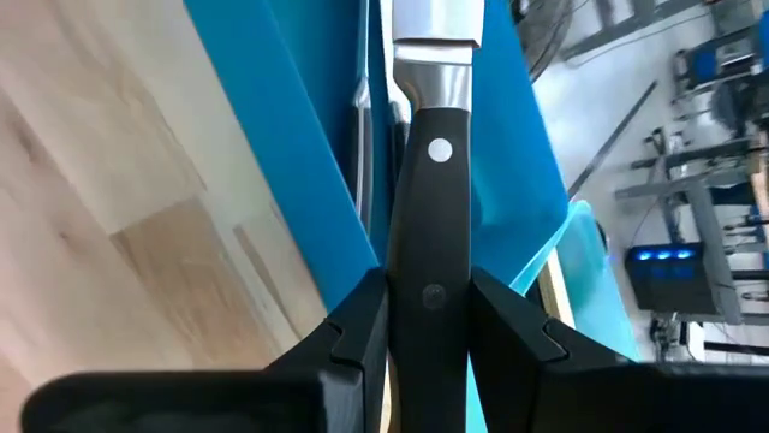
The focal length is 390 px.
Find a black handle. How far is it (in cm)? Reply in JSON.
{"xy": [428, 264], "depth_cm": 9.2}
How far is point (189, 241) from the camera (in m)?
0.173
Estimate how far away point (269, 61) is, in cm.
14.5
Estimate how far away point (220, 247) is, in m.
0.182
